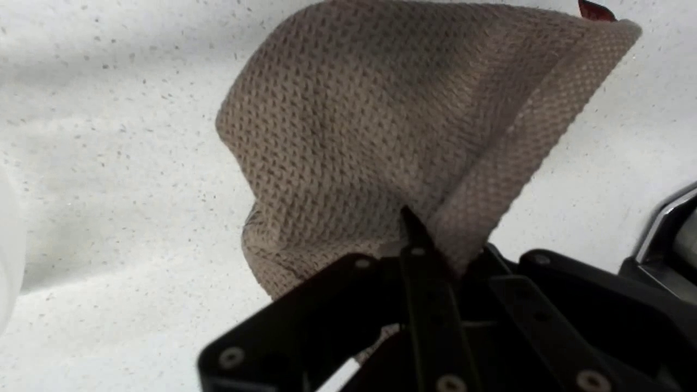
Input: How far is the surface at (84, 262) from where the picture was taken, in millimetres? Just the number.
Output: 291
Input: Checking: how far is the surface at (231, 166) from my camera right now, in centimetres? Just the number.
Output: 27.3
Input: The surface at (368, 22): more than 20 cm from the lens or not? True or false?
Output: False.
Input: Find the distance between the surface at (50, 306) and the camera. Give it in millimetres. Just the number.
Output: 306
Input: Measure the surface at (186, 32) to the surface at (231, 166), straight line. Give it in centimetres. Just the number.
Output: 8.8
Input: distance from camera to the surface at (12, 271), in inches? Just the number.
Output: 9.8
